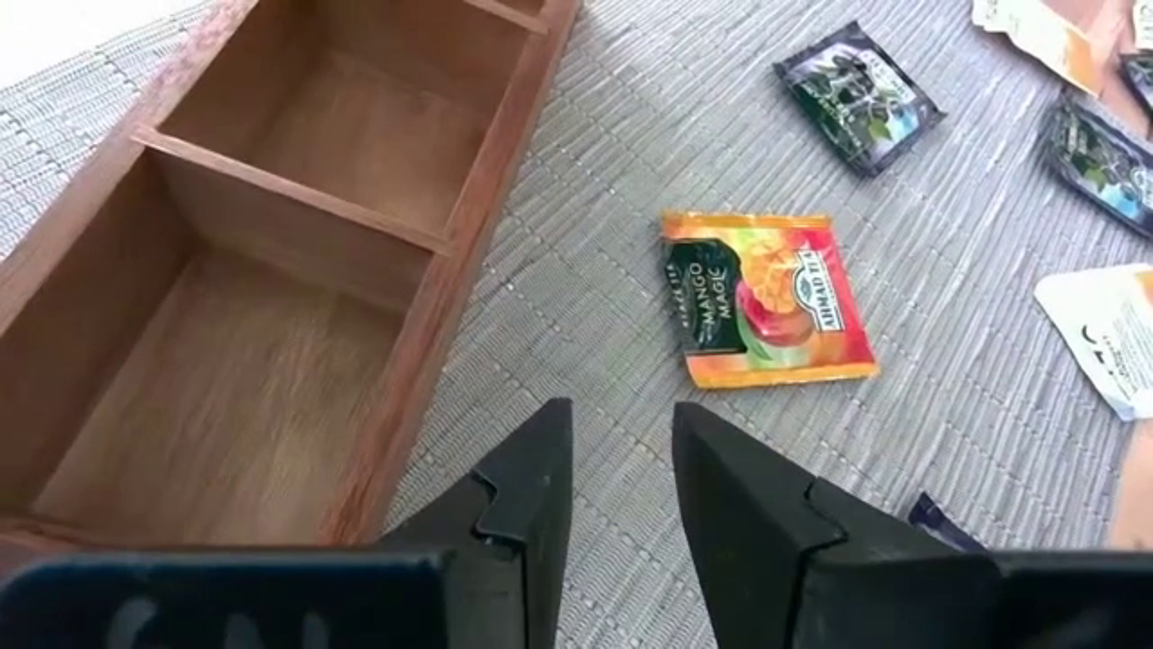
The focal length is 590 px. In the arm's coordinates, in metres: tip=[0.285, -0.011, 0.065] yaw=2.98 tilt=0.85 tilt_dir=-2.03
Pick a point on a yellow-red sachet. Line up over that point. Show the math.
Yellow-red sachet: pixel (764, 300)
Where the gripper would land: (548, 489)
Gap right in the image ≈ 0.073 m
Gap up in the image ≈ 0.068 m
Image right, in the arm's axes = (cos(yaw), sin(yaw)) = (cos(2.98), sin(2.98)) = (-0.987, 0.161)
Image up, in the arm's axes = (-sin(yaw), cos(yaw)) = (-0.161, -0.987)
Move = gap right × image right + gap up × image up = 0.073 × (-0.987, 0.161) + 0.068 × (-0.161, -0.987) = (-0.083, -0.055) m
New position = tip + move = (0.285, -0.011) + (-0.083, -0.055) = (0.202, -0.066) m
Length of the move = √((-0.083)² + (-0.055)²) = 0.100 m
Lined up to begin with (within 0.02 m)? 0.100 ≥ 0.02, so no
